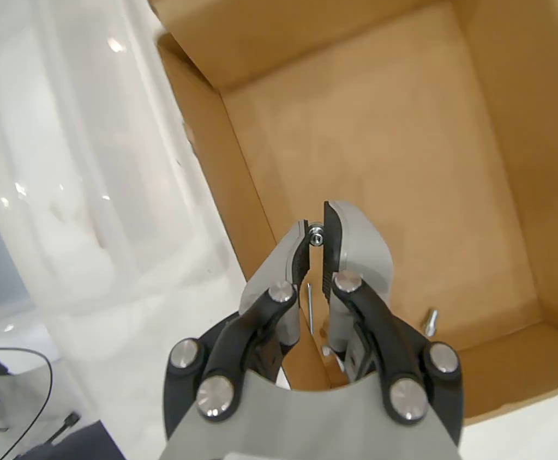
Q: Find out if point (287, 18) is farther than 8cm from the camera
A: Yes
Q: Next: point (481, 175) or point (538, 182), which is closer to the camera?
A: Point (538, 182) is nearer.
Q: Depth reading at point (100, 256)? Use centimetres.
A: Depth: 28cm.
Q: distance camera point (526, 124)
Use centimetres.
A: The depth is 15cm.
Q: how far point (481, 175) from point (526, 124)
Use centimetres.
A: Straight line: 5cm.
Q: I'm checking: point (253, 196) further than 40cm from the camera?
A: No
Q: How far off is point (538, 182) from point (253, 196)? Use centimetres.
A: Estimated: 23cm.
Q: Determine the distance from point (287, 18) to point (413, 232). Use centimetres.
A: Approximately 20cm.
